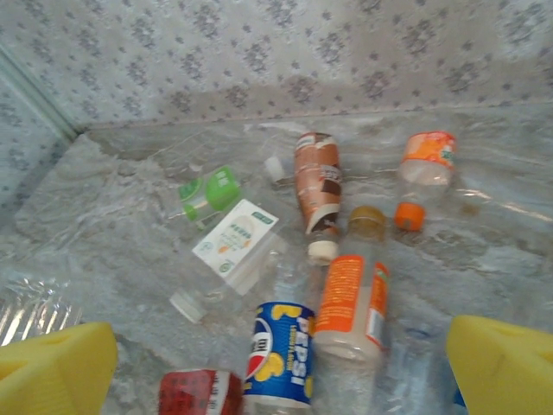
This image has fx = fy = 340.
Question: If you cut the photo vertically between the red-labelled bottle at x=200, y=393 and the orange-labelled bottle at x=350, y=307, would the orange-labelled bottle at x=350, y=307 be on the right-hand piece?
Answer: Yes.

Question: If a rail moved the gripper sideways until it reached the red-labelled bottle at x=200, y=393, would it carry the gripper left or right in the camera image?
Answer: Left.

